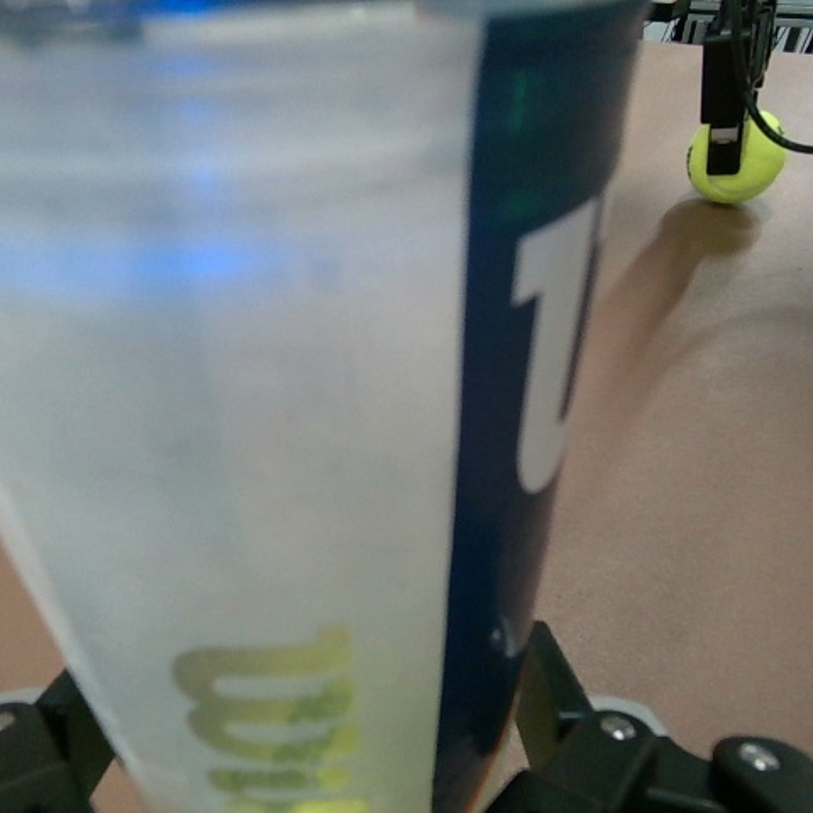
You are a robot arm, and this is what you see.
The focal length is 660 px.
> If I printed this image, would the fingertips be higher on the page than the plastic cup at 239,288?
No
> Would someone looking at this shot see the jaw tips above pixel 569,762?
Yes
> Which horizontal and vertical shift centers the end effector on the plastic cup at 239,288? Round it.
Left 0 inches, up 3 inches
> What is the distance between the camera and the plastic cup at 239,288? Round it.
3 inches
